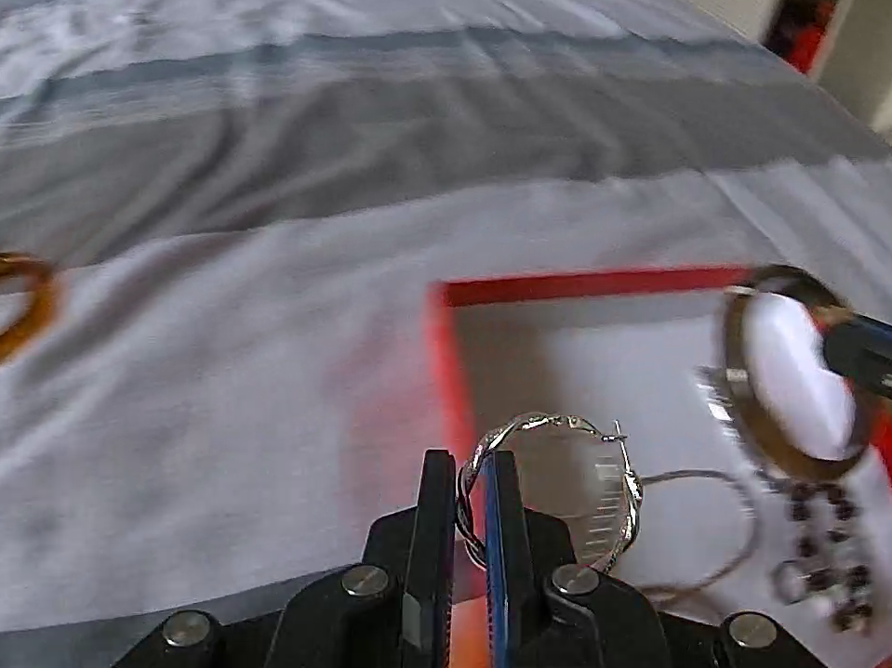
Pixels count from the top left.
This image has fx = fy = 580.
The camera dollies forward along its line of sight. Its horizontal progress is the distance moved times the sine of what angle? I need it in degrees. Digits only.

40

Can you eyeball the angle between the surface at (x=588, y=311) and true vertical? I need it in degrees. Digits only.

6

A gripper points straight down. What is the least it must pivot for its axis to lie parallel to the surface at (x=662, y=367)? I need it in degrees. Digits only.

86

